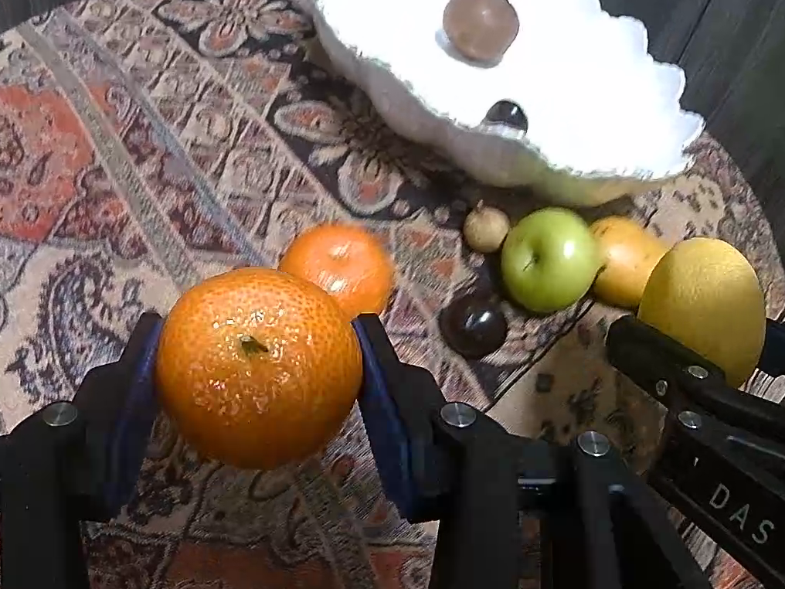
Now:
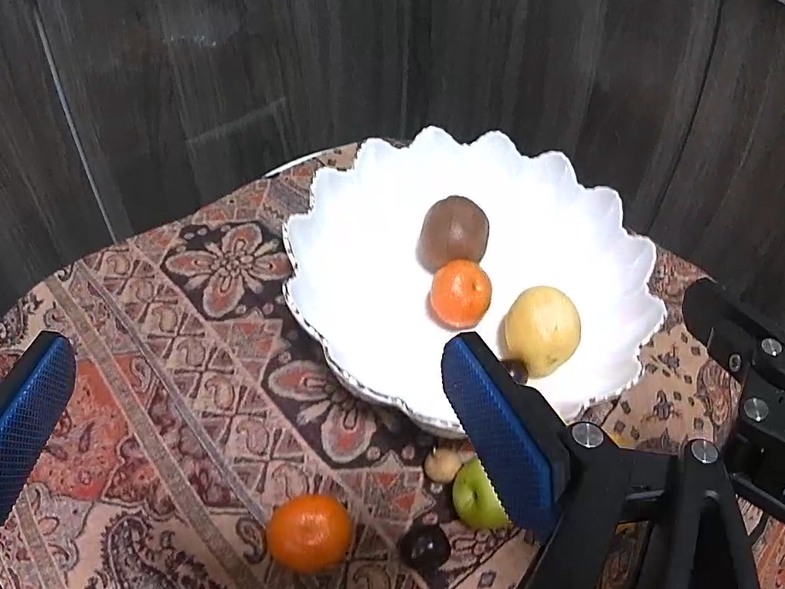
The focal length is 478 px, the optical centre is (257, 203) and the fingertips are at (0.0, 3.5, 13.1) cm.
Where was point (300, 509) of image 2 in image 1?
[330, 236]
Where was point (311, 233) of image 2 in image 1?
out of view
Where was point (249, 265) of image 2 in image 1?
[253, 17]
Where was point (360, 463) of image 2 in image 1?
[386, 216]
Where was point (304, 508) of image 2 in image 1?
[337, 235]
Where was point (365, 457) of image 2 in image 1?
[392, 211]
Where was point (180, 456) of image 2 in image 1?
[159, 188]
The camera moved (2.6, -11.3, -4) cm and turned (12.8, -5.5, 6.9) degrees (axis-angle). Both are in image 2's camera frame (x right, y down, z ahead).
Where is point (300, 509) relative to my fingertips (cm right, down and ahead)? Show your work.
In image 1: (330, 236)
Lens distortion: too large to triangulate
Estimated depth ~ 21.3 cm
Right of the camera ~ 2.3 cm
Down from the camera ~ 16.1 cm
Offset = (right, down, depth) - fingertips = (2.3, 16.1, 21.3) - (0.0, 3.5, 13.1) = (2.3, 12.6, 8.2) cm
Between the fingers? no
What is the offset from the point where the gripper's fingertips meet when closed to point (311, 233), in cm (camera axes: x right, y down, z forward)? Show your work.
In image 1: out of view, so can't triangulate
Estimated depth ~ 35.0 cm
Right of the camera = (x - centre x) * depth / focal length = (311 - 257) * 35.0 / 478 = 4.0 cm
Down from the camera = (y - centre y) * depth / focal length = (233 - 203) * 35.0 / 478 = 2.2 cm
Offset = (right, down, depth) - fingertips = (4.0, 2.2, 35.0) - (0.0, 3.5, 13.1) = (4.0, -1.3, 21.9) cm
Between the fingers? no
